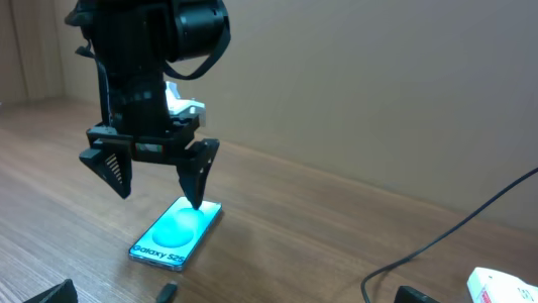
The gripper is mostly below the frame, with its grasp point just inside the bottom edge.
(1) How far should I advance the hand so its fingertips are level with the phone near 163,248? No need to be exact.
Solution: 24 cm
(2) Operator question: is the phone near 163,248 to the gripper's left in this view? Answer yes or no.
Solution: Yes
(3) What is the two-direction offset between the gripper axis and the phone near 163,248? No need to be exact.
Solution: Left by 8 cm, then down by 16 cm
